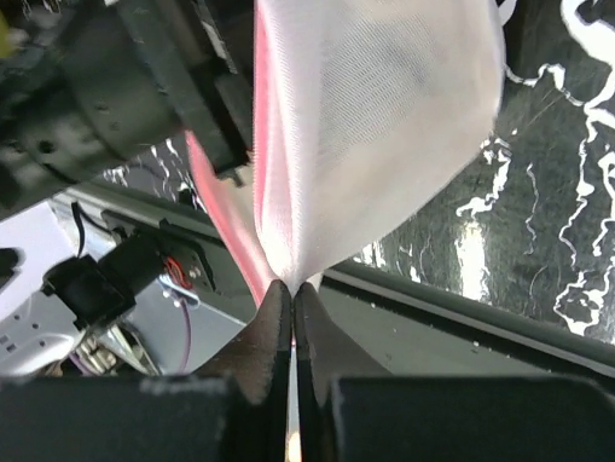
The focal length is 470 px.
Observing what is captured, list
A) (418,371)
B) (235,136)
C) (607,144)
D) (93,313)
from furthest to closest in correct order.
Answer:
(93,313), (418,371), (607,144), (235,136)

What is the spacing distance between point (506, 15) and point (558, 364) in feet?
0.73

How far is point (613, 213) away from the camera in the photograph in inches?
9.00

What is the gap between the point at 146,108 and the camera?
0.18 m

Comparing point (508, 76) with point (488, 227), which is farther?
point (488, 227)

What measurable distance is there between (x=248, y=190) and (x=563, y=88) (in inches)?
5.73

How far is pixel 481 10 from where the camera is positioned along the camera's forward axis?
6.66 inches

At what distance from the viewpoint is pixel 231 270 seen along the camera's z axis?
0.51 metres

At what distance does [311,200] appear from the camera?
0.402ft

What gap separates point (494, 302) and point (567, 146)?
12.4 centimetres

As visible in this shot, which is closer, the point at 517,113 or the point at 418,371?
the point at 517,113

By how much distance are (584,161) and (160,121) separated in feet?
0.63

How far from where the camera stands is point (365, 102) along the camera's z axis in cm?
12.8

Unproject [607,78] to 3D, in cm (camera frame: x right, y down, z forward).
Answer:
(12.4, -6.3, 19.6)

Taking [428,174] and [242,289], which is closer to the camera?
[428,174]

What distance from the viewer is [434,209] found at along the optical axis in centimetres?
29.4

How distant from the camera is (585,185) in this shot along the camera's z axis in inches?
8.99

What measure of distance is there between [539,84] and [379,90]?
0.12 metres

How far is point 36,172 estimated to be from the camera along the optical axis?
18.1cm

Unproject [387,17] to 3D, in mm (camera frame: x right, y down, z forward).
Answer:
(23, -61, 134)

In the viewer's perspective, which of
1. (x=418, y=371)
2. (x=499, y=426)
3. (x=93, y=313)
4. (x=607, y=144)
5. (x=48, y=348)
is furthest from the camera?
(x=93, y=313)

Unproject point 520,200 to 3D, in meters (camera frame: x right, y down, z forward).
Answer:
(0.114, -0.017, 0.255)

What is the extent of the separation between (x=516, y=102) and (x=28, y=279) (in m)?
0.81
